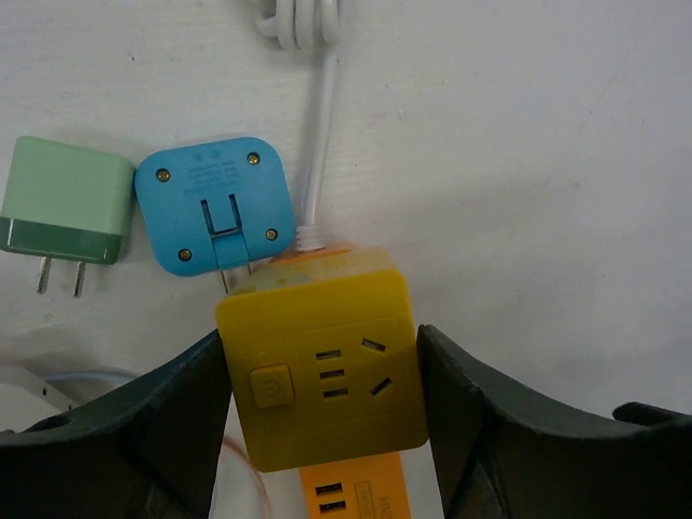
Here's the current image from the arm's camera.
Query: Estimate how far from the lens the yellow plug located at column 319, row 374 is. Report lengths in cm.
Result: Approx. 12.7 cm.
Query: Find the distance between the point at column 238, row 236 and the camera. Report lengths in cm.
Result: Approx. 19.3 cm.
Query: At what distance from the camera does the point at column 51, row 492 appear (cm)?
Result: Approx. 5.4 cm.
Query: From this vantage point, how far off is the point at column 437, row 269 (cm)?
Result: Approx. 24.7 cm.
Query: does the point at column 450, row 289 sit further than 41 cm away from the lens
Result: No.
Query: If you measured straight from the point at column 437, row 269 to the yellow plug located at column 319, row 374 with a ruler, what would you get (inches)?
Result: Approx. 5.4 in.
